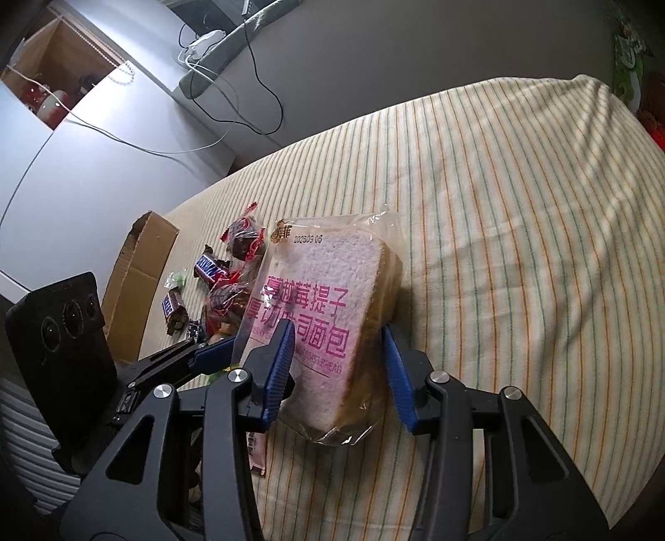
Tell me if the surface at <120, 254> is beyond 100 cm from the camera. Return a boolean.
False

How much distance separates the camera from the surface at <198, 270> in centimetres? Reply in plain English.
The surface at <198, 270> sits about 25.1 cm away.

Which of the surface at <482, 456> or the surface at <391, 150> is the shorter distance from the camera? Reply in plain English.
The surface at <482, 456>.

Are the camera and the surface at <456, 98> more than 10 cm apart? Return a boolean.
True

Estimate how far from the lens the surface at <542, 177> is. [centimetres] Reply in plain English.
It's about 12.1 cm away.

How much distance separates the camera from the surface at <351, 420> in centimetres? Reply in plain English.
About 10.1 cm from the camera.

